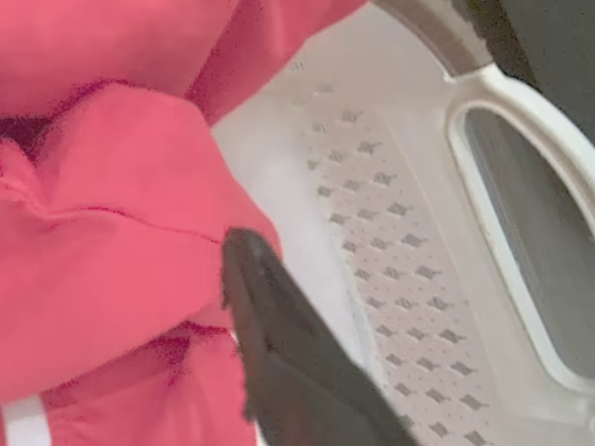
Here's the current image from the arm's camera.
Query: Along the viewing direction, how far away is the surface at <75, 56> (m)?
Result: Depth: 0.149 m.
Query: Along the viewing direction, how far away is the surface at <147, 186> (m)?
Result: Depth: 0.150 m.
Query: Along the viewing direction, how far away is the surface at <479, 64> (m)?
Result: Depth: 0.210 m.
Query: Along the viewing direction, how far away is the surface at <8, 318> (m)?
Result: Depth: 0.141 m.
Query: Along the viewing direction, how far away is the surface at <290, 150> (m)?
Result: Depth: 0.269 m.
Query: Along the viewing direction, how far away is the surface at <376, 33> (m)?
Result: Depth: 0.213 m.
